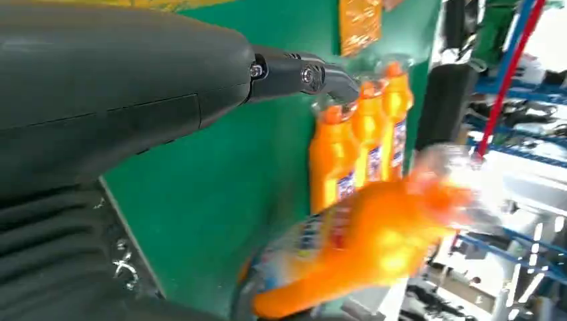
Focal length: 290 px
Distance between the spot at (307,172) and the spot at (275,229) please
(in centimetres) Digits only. 9.7
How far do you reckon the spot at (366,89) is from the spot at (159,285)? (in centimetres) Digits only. 36.4
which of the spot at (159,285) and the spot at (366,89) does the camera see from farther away spot at (366,89)
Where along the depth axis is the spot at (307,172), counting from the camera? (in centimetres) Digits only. 43.9
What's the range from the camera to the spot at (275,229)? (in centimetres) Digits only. 41.8
